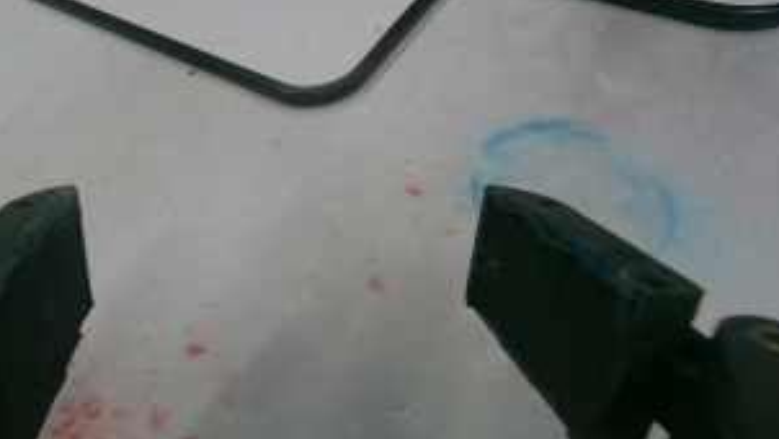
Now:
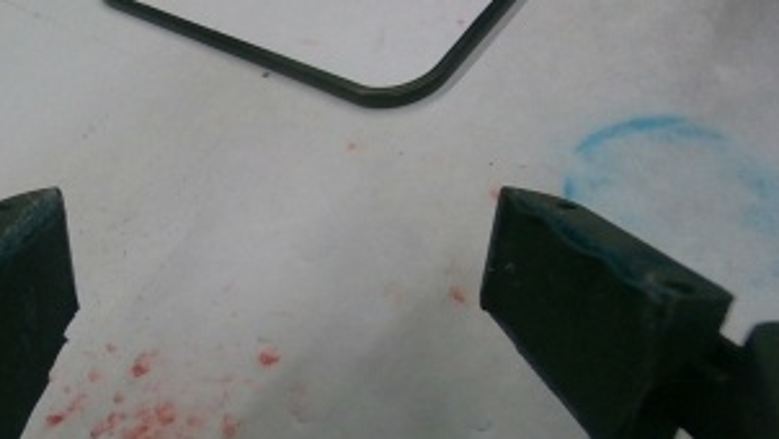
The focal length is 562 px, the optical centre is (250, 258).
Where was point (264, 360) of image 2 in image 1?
[191, 351]
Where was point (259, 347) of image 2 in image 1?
[186, 338]
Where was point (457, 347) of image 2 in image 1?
[376, 332]
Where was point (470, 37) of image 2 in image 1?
[387, 42]
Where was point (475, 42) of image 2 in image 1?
[392, 47]
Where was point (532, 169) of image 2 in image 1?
[443, 165]
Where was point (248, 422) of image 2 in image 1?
[176, 412]
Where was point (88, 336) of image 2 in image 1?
hidden
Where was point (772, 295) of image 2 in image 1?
hidden
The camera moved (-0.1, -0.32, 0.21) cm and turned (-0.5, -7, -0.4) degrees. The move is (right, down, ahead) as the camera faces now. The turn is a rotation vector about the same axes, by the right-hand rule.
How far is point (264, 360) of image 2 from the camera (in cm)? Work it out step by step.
In image 1: (191, 351)
Lens distortion: small
Corrected for the turn = (191, 351) rotated by (0.5, 7, 0.4) degrees = (259, 345)
Parallax in y = 345 - 360 = -15 px
Pixels from centre = 345 - 258 = 87 px
Depth = (focal length · move down - pixels from centre · move ahead) / parallax = (562 · (-0.32) - 87 · 0.21) / (-15) = (-179.84 - 18.27) / (-15) = -198.11 / (-15) = 13.2 cm
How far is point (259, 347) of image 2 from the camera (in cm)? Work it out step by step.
In image 1: (186, 338)
Lens distortion: small
Corrected for the turn = (186, 338) rotated by (0.5, 7, 0.4) degrees = (254, 332)
Parallax in y = 332 - 347 = -15 px
Pixels from centre = 332 - 258 = 74 px
Depth = (focal length · move down - pixels from centre · move ahead) / parallax = (562 · (-0.32) - 74 · 0.21) / (-15) = (-179.84 - 15.54) / (-15) = -195.38 / (-15) = 13.0 cm
